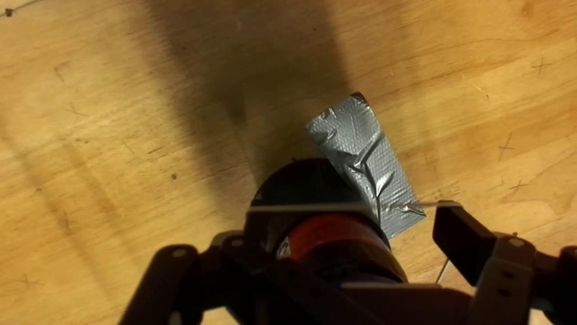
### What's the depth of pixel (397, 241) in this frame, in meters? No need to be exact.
0.29 meters from the camera.

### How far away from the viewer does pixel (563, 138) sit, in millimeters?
Maybe 271 millimeters.

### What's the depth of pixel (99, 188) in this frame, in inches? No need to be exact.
Approximately 10 inches.

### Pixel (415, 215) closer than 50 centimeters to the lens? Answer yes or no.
Yes

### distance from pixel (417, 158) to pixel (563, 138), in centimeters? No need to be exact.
About 12 centimeters apart.

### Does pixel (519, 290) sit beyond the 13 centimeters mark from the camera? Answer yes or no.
No

